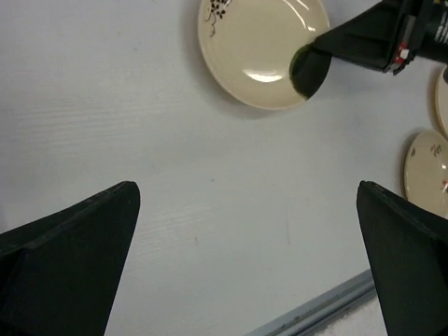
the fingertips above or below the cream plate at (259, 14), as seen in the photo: below
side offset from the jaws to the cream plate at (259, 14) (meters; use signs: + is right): 0.005
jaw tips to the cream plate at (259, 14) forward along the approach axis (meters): 0.275
